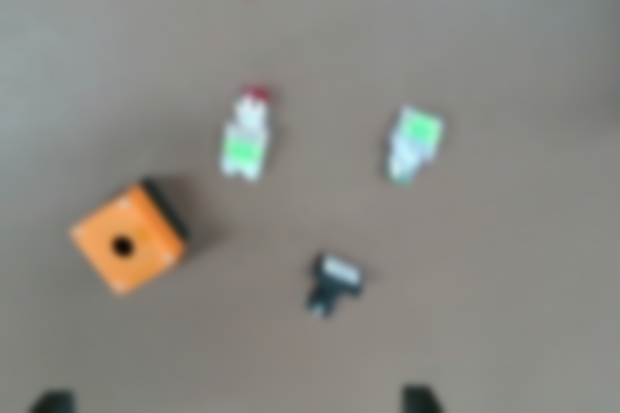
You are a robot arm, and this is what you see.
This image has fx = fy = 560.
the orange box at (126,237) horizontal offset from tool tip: 0.133 meters left.
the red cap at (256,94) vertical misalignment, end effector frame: 0.120 meters up.
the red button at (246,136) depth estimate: 0.510 meters.
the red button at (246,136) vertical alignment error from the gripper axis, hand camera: 0.082 meters up.
